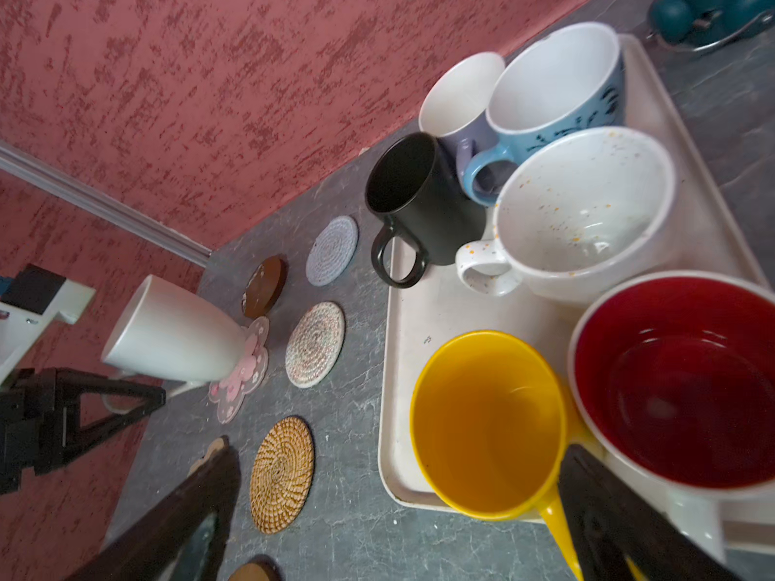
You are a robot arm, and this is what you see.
Which way should the end effector shift to line up with the red-lined mug located at (x=702, y=382), left or right?
=> Right.
Which way should the end effector shift to line up with the beige woven round located at (x=315, y=343), left or right?
=> Left.
Which way should the end effector shift to line up with the grey woven round located at (x=332, y=250), left or right?
=> Left.
Which way should the end effector shift to line up with the plain white mug located at (x=171, y=333), left or right?
=> Left.
Which way should the end effector shift to line up with the black mug located at (x=418, y=204), left or right?
=> Right.
Which way should the end effector shift to line up with the tray located at (x=427, y=310), left or right?
=> Right.
How do I get my jaws over to the rattan round located at (x=281, y=474)? Need all three directions. Measure in mm.
=> Left: 123 millimetres, then down: 256 millimetres, then forward: 173 millimetres.
